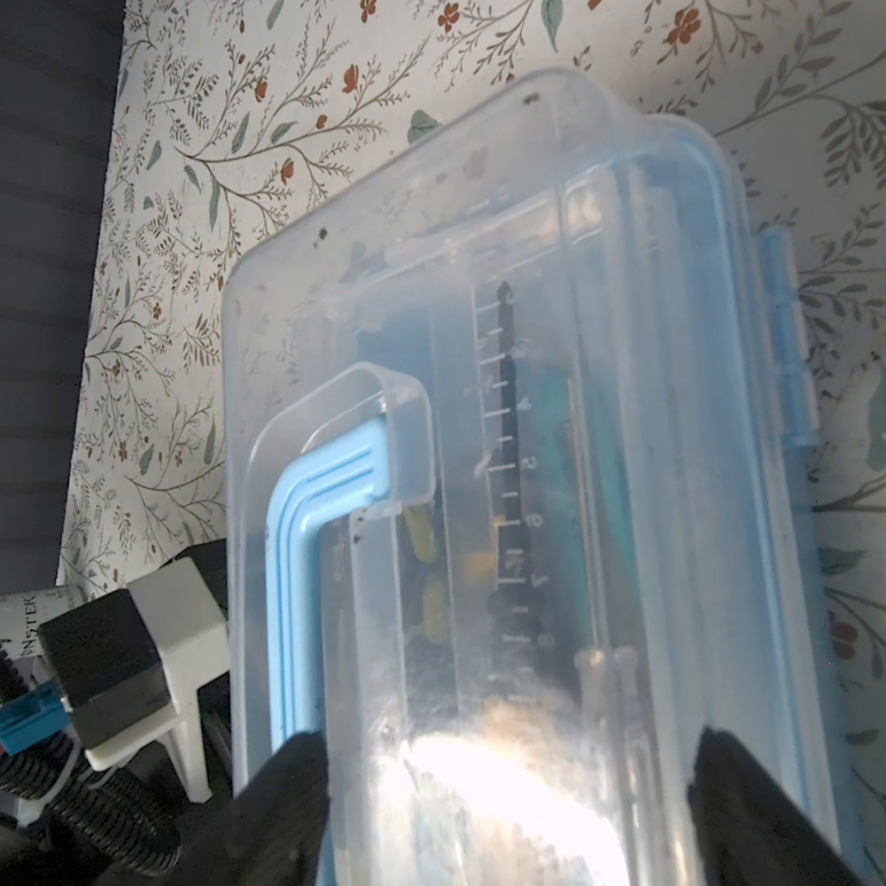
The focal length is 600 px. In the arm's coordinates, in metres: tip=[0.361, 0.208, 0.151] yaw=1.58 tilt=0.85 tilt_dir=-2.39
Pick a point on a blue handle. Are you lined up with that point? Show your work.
Blue handle: at (338, 480)
Spot straight below the gripper: (753, 620)
Gap right in the picture ≈ -0.058 m
Gap up in the picture ≈ 0.044 m
Picture right, in the arm's axes = (cos(yaw), sin(yaw)) = (cos(1.58), sin(1.58)) = (-0.009, 1.000)
Picture up, in the arm's axes = (-sin(yaw), cos(yaw)) = (-1.000, -0.009)
Move = gap right · picture right + gap up · picture up = -0.058 · (-0.009, 1.000) + 0.044 · (-1.000, -0.009) = (-0.043, -0.058) m
Target = tip + move = (0.361, 0.208) + (-0.043, -0.058) = (0.318, 0.150) m
Distance to move = √((-0.043)² + (-0.058)²) = 0.072 m
Lined up (within 0.02 m)? 0.072 ≥ 0.02, so no
